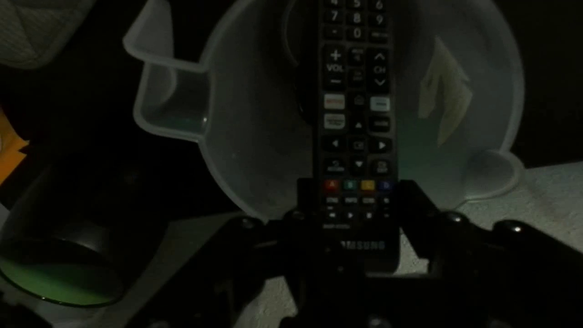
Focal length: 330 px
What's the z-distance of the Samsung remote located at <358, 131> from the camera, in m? Around 0.162 metres.
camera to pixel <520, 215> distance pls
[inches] Roughly 10.7 inches from the viewpoint.
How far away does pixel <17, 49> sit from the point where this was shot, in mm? Looks like 228 millimetres.
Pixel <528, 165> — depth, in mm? Looks like 292 millimetres.
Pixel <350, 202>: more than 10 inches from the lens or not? No.
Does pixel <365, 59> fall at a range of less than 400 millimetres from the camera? Yes.
